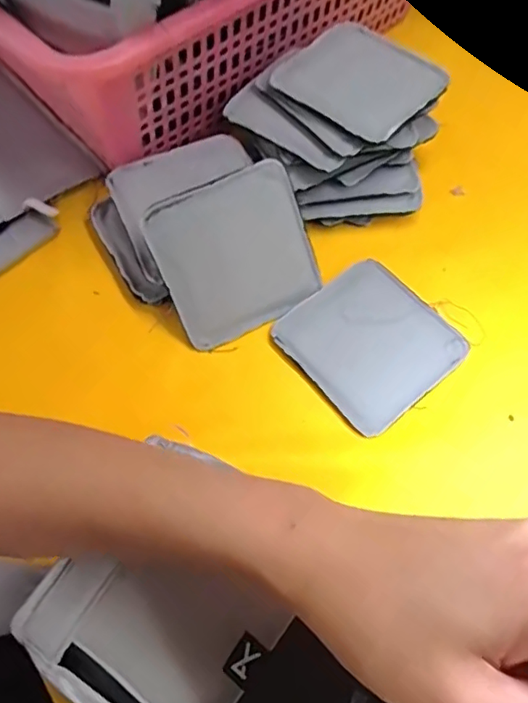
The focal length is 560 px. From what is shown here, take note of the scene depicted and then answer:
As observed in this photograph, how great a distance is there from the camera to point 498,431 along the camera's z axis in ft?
1.46

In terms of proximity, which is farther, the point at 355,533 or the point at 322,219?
the point at 322,219

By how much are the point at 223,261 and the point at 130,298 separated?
0.307 feet

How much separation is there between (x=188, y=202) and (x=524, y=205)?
0.34 meters

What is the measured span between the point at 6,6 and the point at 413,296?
38.9 cm

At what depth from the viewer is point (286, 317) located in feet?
1.58

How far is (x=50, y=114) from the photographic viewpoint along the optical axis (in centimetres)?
55.0

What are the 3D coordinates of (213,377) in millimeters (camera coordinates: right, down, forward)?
(-44, 23, 482)

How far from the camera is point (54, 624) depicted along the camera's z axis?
11.09 inches

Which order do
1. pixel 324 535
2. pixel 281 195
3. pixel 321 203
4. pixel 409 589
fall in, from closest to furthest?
pixel 409 589
pixel 324 535
pixel 281 195
pixel 321 203

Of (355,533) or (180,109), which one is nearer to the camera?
(355,533)

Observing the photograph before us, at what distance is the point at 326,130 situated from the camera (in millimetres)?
475

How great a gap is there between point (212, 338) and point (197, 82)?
0.743ft

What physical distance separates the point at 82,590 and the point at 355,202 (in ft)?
1.29

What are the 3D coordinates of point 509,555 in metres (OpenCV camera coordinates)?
(0.072, 0.060, 0.163)

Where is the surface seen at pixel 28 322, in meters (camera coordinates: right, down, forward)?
(-0.209, -0.025, 0.493)

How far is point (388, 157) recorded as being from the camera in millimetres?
503

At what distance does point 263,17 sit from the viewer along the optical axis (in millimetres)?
481

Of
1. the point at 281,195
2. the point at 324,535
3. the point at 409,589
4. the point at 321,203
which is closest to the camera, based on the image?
the point at 409,589

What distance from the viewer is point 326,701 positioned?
253mm

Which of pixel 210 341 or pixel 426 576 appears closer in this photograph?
pixel 426 576

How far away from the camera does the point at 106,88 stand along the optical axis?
41.0cm

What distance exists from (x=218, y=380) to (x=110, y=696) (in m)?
0.26
